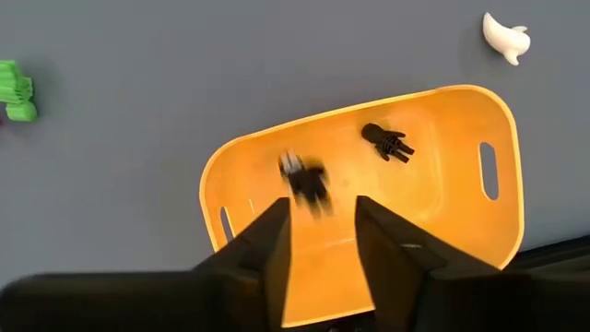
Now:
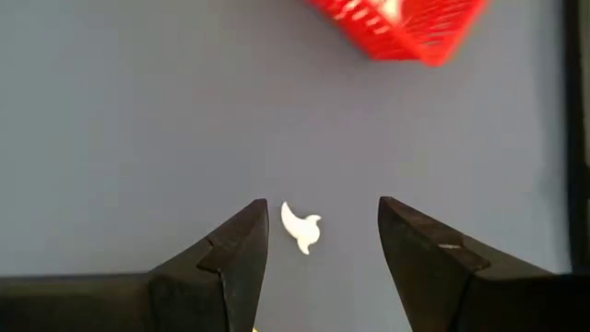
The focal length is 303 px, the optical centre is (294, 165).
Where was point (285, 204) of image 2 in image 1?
[487, 14]
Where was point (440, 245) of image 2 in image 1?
on the gripper
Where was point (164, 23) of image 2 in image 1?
out of view
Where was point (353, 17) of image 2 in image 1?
out of view
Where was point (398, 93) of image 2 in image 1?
out of view
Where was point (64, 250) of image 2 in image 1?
[278, 75]
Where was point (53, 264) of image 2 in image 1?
[269, 89]
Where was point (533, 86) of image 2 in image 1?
out of view
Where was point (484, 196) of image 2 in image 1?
out of view
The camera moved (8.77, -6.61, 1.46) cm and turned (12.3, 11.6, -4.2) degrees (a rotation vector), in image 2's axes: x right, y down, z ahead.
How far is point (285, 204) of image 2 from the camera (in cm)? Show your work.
Same point in image 1: (487, 14)
Lens distortion: small
Without the rotation = (487, 14) rotated by (-12.3, -11.6, 4.2) degrees = (406, 108)
Shift in x = 406 - 285 = 121 px
Pixels from centre = 406 - 294 = 112 px
Depth = (focal length * move right - pixels from centre * move ahead) / shift = (303 * 8.77 - 112 * 1.46) / 121 = (2657.31 - 163.52) / 121 = 2493.79 / 121 = 20.6 cm
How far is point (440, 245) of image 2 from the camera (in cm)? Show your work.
Same point in image 1: it moves with the camera, so can't triangulate
Depth: about 7.0 cm
